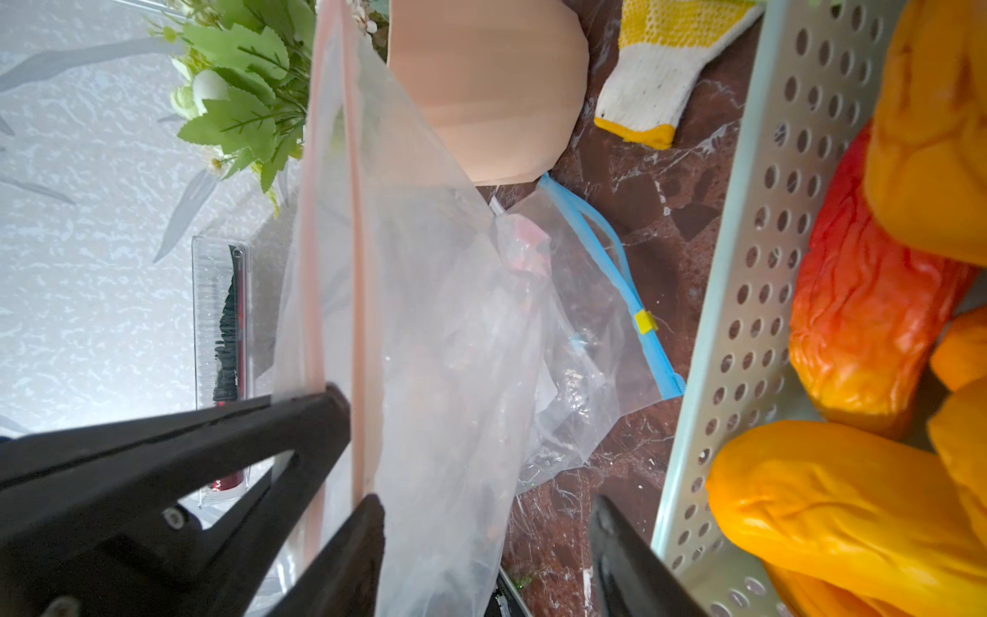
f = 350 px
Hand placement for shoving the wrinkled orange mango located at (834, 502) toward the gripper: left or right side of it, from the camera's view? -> Right
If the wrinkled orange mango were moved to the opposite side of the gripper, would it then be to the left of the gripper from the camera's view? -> Yes
